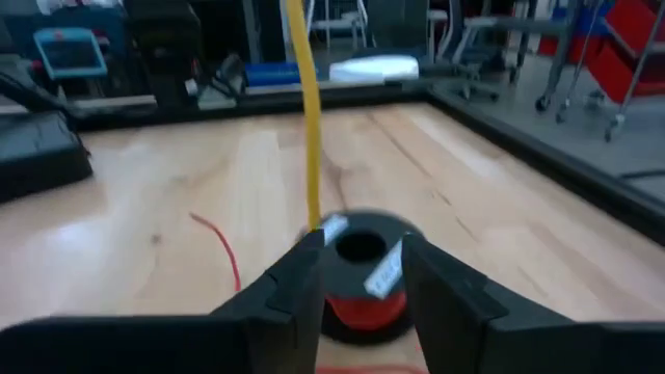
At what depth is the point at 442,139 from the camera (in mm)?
380

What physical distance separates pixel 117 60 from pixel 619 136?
3332 mm

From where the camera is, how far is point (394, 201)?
0.887 ft

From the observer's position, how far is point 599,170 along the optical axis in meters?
0.263

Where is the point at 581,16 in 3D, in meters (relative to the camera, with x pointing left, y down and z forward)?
(-1.881, -1.316, 2.528)

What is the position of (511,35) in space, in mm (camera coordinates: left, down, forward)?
(-1764, -1522, 3303)

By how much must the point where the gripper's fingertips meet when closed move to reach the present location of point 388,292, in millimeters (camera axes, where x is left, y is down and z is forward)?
(-12, 23, 27)

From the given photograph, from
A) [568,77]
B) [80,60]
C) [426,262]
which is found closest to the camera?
[426,262]

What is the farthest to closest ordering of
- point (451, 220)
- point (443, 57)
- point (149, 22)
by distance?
point (443, 57)
point (149, 22)
point (451, 220)

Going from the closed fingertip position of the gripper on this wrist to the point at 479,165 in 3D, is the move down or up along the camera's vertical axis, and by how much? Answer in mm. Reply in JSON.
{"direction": "up", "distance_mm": 41}

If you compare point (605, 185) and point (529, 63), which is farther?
point (529, 63)

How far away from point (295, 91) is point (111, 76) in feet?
6.743

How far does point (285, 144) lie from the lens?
0.383m

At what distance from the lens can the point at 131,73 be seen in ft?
6.715

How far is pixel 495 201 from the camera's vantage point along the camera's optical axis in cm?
26.6

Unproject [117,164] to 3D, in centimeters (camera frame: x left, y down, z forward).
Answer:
(22.5, -2.6, 34.8)

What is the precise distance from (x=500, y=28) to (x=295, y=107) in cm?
336.8

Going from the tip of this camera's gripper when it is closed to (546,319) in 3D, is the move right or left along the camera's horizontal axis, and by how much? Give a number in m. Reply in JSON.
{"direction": "right", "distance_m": 0.026}

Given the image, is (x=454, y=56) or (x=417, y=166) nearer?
(x=417, y=166)

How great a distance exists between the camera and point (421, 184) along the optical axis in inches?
11.53

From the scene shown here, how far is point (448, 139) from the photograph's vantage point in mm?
380

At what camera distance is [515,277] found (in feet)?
0.631

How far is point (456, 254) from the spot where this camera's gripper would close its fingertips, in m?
0.125

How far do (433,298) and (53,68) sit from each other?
8.186 ft

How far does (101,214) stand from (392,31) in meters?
2.809

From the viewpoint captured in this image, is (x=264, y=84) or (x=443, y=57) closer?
(x=264, y=84)

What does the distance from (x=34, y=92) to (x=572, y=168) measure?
0.591m
